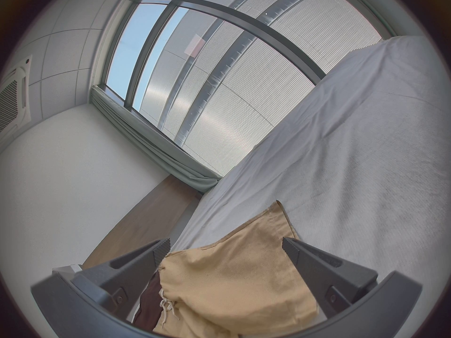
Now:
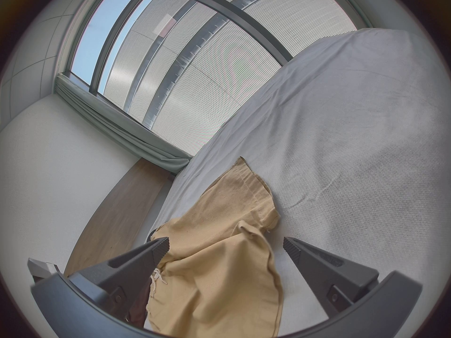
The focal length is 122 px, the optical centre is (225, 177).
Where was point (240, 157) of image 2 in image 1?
[276, 202]
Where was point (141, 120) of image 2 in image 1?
[173, 137]
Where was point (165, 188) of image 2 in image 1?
[191, 206]
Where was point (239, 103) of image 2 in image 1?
[271, 125]
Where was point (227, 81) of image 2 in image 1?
[259, 102]
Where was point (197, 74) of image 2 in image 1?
[228, 93]
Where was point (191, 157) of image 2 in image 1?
[220, 178]
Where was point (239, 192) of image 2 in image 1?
[274, 255]
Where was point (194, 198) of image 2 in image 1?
[220, 232]
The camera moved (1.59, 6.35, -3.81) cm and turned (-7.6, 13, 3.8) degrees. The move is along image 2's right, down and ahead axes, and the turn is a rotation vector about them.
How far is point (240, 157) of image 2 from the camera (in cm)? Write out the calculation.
Same point in image 1: (276, 202)
Lens distortion: small
With the camera's turn undone = (276, 202) rotated by (7.6, -13, -3.8) degrees = (246, 182)
Parallax in y = 182 - 157 = 25 px
Pixels from centre = 182 - 177 = 5 px
Depth = (focal length * move down - pixels from centre * move ahead) / parallax = (122 * 6.35 - 5 * (-3.81)) / 25 = (774.7 - (-19.05)) / 25 = 793.75 / 25 = 31.8 cm
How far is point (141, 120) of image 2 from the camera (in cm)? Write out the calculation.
Same point in image 1: (173, 137)
Lens distortion: too large to triangulate
Depth ~ 108.0 cm
